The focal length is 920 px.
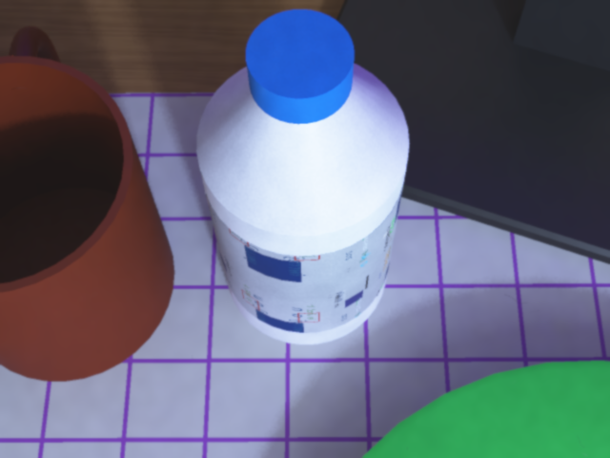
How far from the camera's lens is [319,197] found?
27.5cm

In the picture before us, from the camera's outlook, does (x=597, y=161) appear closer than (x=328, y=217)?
No

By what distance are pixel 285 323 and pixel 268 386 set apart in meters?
0.031

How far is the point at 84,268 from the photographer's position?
0.969ft

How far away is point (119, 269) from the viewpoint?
1.040ft

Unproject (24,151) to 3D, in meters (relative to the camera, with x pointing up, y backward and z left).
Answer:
(0.031, -0.372, 0.114)

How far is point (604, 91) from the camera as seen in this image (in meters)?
0.416

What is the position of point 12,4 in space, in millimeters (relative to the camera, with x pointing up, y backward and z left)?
(111, -454, 145)

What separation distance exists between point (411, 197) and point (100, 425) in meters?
0.161

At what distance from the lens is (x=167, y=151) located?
417 mm

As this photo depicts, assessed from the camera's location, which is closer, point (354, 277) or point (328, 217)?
point (328, 217)

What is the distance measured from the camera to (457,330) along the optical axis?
1.242 ft

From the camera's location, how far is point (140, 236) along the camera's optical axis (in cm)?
32.3

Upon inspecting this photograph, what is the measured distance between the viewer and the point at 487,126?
1.341 ft

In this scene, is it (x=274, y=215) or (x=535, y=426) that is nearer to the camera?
(x=274, y=215)

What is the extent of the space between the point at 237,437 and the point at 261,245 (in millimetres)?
103

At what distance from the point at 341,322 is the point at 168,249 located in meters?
0.078

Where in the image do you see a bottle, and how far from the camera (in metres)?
(303, 179), 0.271 metres
